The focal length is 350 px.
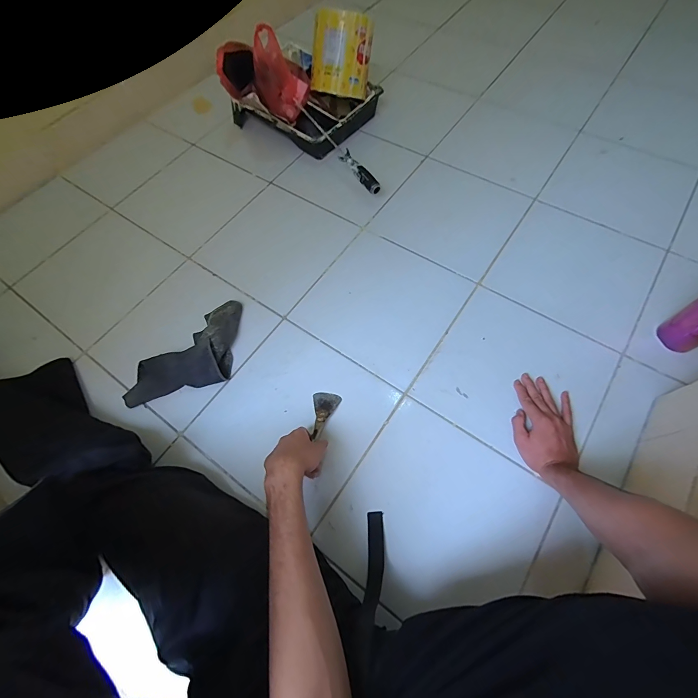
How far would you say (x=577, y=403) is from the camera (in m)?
0.629

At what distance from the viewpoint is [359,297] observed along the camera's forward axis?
29.57 inches

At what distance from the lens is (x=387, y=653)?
0.378m

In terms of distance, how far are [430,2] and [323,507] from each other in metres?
2.056

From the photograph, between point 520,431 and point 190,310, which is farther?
point 190,310

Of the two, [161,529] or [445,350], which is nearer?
[161,529]

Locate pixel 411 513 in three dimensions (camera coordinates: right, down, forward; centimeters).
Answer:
(10.4, 27.3, 57.9)

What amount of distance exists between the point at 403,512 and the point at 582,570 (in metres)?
0.269

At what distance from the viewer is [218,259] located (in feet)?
2.709

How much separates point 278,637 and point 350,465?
0.926 feet

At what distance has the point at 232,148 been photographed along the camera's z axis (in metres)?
0.994

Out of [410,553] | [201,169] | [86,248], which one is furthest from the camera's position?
[201,169]

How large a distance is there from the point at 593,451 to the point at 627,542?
0.312 m

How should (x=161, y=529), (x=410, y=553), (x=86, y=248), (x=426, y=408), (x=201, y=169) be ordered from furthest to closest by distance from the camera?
1. (x=201, y=169)
2. (x=86, y=248)
3. (x=426, y=408)
4. (x=410, y=553)
5. (x=161, y=529)

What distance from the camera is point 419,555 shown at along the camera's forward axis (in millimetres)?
551

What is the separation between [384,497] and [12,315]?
2.901 feet

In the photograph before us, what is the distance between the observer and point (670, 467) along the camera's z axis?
480 mm

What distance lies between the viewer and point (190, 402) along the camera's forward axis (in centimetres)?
67.3

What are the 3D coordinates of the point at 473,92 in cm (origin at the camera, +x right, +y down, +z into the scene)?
(38.4, -79.2, 107.4)

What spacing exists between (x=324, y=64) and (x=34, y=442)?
40.00 inches

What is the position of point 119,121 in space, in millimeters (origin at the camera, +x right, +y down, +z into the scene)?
(-663, -656, 1004)

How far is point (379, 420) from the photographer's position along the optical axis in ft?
2.092

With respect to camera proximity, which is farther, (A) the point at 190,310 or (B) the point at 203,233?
(B) the point at 203,233
